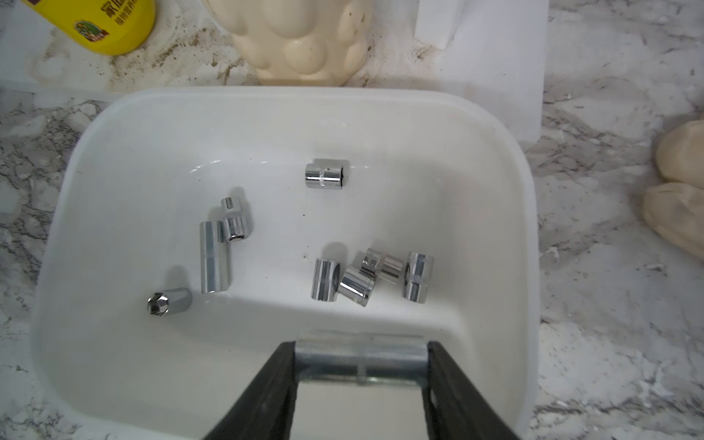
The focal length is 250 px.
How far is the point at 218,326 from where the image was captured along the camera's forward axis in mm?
180

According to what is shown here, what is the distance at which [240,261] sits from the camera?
18.5 centimetres

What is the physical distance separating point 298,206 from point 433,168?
9.9cm

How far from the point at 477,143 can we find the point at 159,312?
8.75 inches

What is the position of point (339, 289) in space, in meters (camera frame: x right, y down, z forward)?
(-0.009, 0.044, 0.165)

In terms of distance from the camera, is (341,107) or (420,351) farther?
(341,107)

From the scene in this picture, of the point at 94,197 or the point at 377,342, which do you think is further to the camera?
the point at 94,197

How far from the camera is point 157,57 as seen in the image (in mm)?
205

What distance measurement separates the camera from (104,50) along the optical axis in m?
0.197

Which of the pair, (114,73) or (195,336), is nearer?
(195,336)

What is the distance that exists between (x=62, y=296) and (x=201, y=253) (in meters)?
0.067

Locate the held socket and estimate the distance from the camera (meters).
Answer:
(360, 367), 0.084 meters

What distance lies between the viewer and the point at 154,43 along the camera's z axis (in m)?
0.207

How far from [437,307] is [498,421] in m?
0.109

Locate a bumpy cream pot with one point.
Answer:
(301, 42)

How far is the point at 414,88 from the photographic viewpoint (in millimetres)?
177

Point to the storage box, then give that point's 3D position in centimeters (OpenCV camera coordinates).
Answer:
[289, 94], at (-3.3, -6.0, 12.9)

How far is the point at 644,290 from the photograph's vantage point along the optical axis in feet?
0.519

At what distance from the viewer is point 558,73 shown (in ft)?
0.601

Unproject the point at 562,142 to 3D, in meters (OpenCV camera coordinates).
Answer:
(0.149, -0.050, 0.176)
